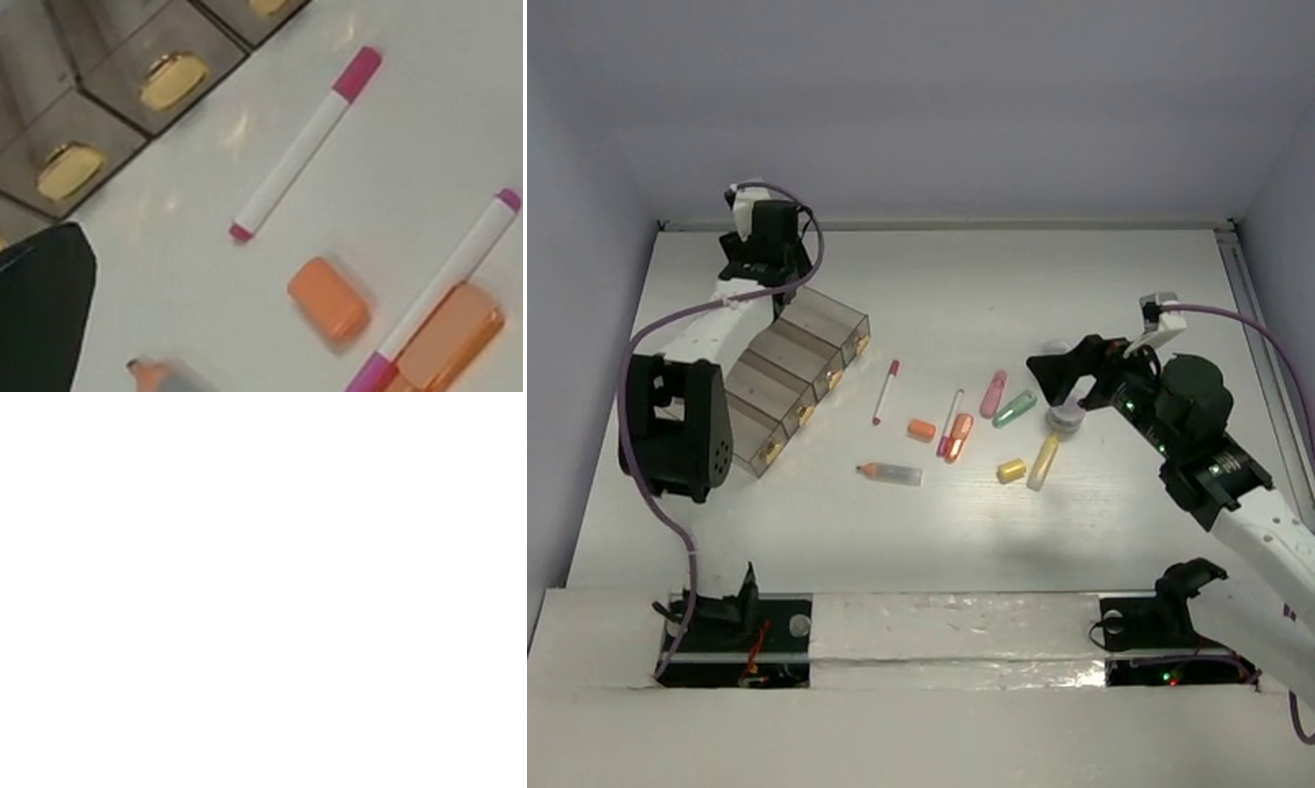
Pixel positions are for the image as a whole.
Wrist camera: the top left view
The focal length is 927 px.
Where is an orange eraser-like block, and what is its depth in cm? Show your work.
Pixel: (327, 297)
Opposite edges: (303, 266), (357, 337)
Span in pixels = √((357 - 303)² + (337 - 266)²) = 89 px
Physical span ≈ 4.3 cm
Distance from the camera = focal length × physical span / span in pixels = 927 × 4.3 / 89 = 44.8 cm
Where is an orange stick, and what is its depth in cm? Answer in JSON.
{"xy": [428, 372], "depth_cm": 38.4}
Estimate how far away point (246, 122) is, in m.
0.519
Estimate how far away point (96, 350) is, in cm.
49.6
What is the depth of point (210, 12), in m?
0.509
